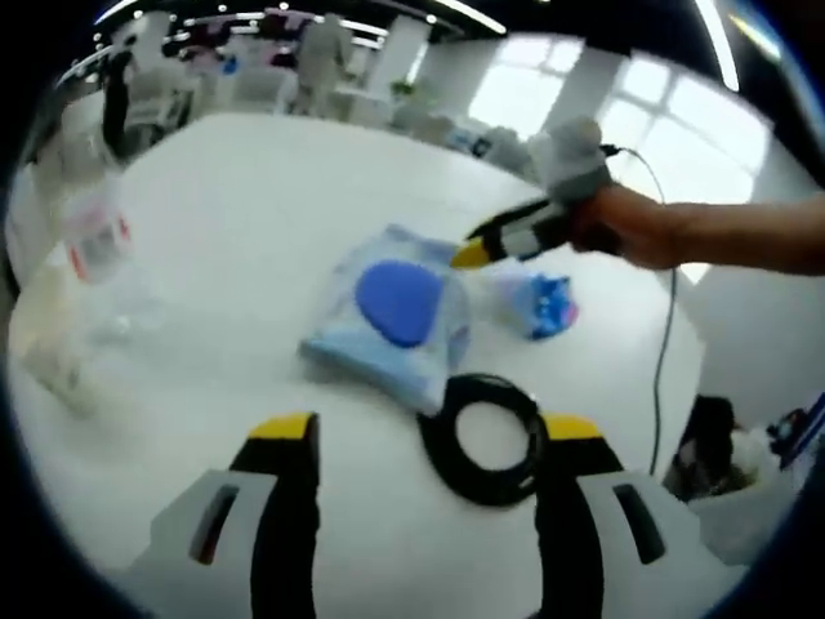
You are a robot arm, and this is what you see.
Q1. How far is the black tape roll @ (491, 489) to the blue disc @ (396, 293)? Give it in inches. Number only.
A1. 6.8

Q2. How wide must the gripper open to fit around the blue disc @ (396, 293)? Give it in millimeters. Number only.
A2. 73

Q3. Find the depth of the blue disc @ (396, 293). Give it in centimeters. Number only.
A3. 23.6

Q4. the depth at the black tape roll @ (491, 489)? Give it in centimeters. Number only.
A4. 14.2

